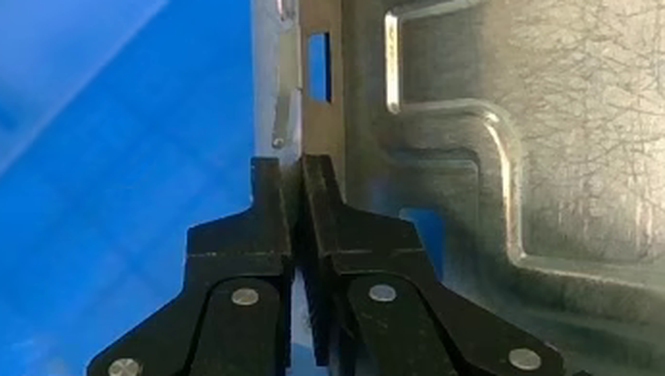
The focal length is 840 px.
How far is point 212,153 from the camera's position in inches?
9.22

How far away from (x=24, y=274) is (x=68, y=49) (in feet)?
0.238

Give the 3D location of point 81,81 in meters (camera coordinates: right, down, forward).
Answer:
(-0.082, -0.035, 0.266)

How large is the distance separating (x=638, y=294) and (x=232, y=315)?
0.211 feet

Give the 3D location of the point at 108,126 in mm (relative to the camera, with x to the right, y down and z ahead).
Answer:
(-70, -19, 254)

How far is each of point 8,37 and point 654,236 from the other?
0.187 metres

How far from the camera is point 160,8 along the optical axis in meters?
0.272

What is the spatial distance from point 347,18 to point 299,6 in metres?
0.014

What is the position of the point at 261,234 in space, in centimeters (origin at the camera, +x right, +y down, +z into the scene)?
(-1.2, 0.8, 14.1)

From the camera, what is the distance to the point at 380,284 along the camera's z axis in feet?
0.408

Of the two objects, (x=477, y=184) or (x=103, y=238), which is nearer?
(x=477, y=184)

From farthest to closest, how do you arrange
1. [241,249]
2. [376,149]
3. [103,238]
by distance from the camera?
[103,238]
[376,149]
[241,249]

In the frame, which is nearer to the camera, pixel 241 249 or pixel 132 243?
pixel 241 249

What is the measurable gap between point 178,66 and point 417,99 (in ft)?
0.365

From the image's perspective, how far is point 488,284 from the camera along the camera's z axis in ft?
0.519

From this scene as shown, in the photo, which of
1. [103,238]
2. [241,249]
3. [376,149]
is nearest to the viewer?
[241,249]

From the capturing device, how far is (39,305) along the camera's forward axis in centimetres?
22.6

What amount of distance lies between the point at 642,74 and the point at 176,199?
0.132 meters

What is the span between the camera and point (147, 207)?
0.231 metres

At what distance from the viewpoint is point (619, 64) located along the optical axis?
138 millimetres

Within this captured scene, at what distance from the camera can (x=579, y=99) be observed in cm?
14.3

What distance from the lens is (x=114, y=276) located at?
0.729 ft
